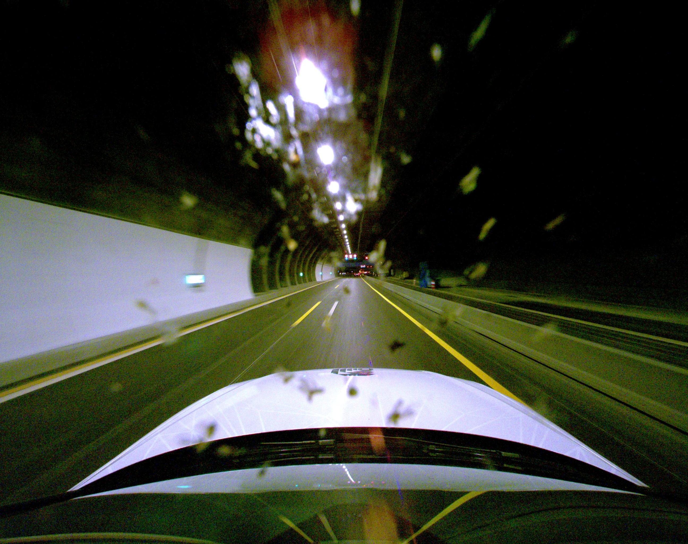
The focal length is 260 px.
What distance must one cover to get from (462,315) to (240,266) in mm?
12239

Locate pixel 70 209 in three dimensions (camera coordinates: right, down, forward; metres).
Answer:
(-6.20, -1.34, 5.74)

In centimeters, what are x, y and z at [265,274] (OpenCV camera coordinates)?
(-617, 28, 1915)

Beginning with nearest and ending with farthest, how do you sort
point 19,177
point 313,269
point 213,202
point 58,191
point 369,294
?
point 19,177, point 58,191, point 213,202, point 369,294, point 313,269

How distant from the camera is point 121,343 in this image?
213 inches

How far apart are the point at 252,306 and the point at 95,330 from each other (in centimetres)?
576

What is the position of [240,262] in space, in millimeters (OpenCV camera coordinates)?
(-6201, -465, 14769)

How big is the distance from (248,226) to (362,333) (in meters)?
10.5

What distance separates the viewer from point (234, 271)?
46.1ft

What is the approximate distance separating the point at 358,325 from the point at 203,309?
22.6 feet

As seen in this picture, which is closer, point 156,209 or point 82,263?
point 82,263

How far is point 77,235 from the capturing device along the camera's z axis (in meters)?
6.01

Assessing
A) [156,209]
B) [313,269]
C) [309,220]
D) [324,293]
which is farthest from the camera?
[313,269]

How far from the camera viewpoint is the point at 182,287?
9715mm

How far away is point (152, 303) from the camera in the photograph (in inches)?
320

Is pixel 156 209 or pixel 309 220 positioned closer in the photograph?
pixel 156 209

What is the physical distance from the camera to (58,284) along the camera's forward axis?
18.6ft

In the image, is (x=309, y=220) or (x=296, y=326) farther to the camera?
(x=309, y=220)

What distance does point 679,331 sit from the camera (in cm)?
604

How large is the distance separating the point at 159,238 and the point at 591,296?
55.4 feet

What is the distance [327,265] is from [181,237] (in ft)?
163

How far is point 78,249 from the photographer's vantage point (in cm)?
605

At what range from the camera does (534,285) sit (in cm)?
1461
